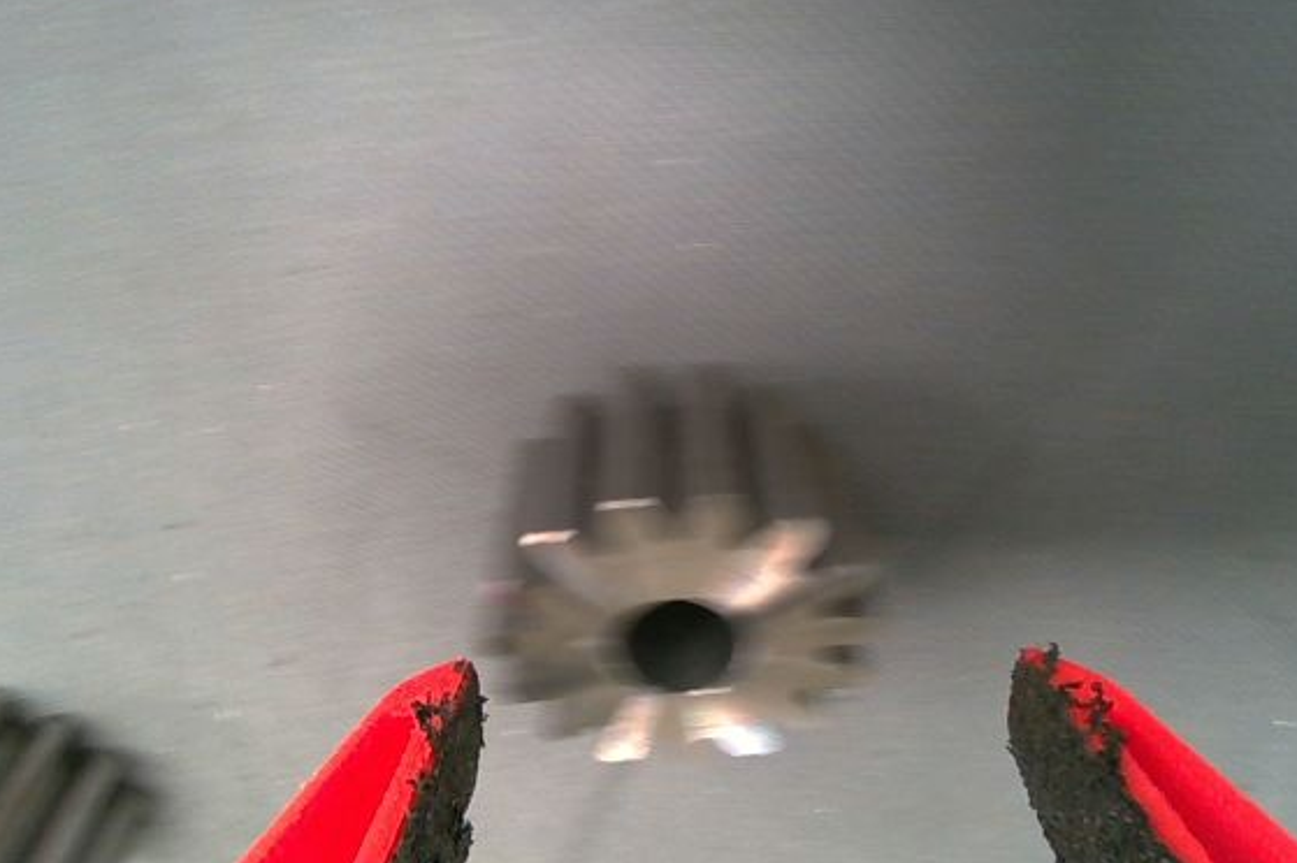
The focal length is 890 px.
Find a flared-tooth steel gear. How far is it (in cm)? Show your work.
Position in the image: (690, 574)
Endpoints: (503, 571), (865, 556)
Size in pixels = √((865 − 503)² + (571 − 556)²) = 362 px
Physical size ≈ 3.7 cm
Distance = focal length × physical size / size in pixels = 890 × 3.7 / 362 = 9.1 cm
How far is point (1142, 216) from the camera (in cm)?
9.4
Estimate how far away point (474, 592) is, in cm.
12.3
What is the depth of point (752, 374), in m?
0.104
